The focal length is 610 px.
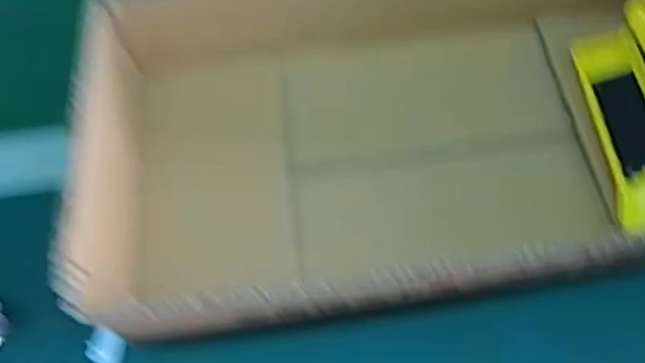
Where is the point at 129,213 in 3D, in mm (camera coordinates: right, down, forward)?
(-116, 20, 386)

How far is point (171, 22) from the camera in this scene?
1.419 ft

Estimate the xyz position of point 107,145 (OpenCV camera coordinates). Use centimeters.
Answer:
(-12.4, -2.1, 37.0)

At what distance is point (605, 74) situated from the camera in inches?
16.51

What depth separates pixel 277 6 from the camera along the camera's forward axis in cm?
45.0

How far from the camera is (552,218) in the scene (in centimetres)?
40.0

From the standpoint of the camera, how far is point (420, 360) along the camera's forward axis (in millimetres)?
429

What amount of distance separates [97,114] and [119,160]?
33 mm

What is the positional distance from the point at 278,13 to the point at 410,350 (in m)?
0.263

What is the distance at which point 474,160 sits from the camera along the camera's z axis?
17.08 inches

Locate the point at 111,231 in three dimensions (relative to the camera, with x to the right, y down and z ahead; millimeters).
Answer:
(-118, 29, 359)

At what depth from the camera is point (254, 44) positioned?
1.490 ft

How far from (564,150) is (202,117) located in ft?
0.815

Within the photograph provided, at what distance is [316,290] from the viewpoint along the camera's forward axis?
32.7 centimetres

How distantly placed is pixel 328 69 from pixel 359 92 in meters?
0.029

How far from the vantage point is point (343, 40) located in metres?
0.458

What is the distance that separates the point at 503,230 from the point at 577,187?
0.058 meters
